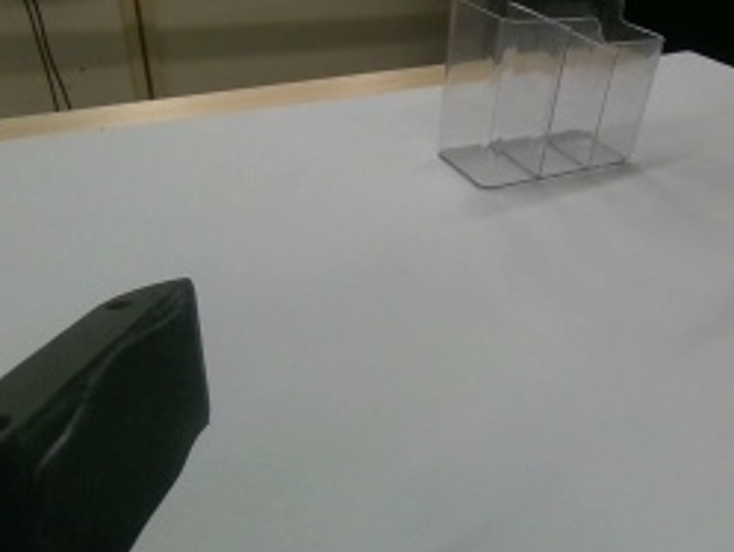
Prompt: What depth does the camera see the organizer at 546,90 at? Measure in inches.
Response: 14.0

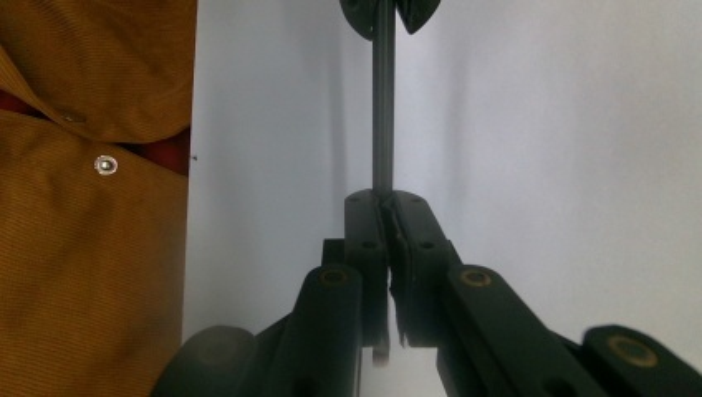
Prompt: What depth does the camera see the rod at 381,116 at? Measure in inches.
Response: 3.4

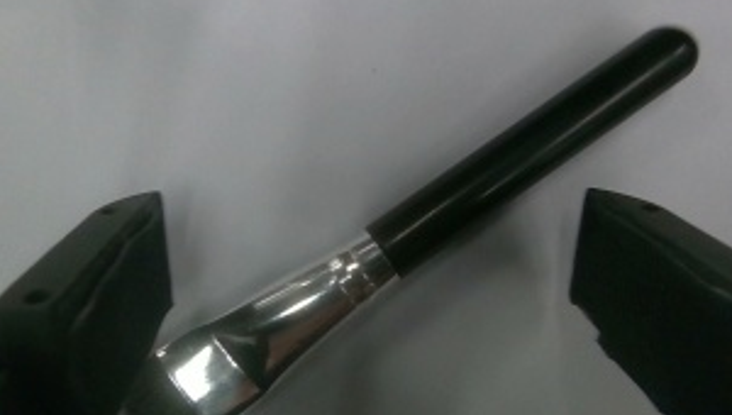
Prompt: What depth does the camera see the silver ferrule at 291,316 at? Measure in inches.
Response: 3.9

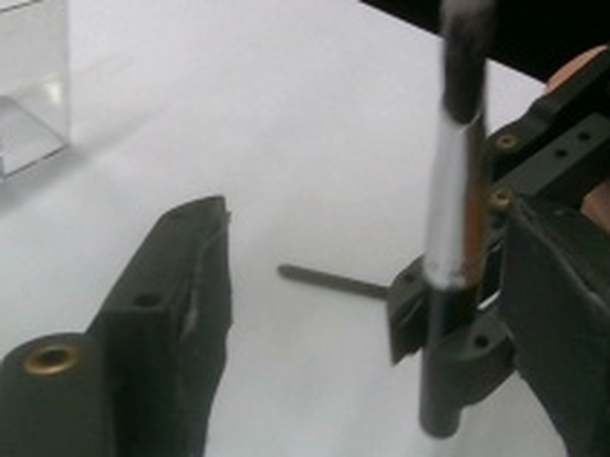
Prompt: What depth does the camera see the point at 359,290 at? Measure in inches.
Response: 11.6

